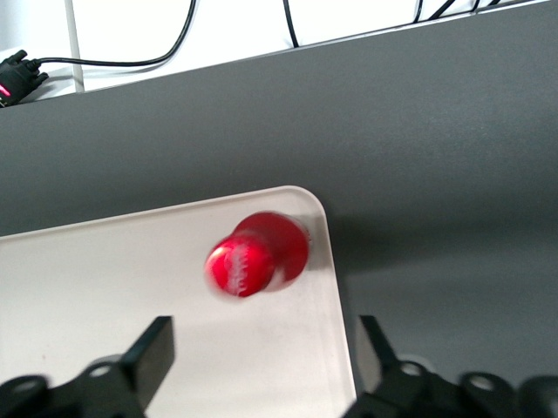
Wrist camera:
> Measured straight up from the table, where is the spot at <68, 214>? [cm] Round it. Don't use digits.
zero centimetres
